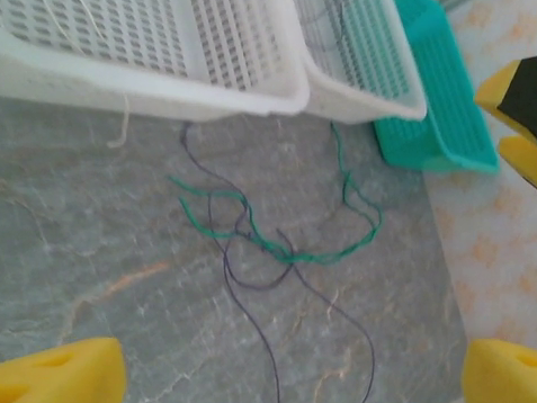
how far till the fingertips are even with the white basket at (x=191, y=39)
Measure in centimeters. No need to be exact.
roughly 39 centimeters
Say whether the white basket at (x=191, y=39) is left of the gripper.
yes
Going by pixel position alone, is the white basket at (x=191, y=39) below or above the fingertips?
above
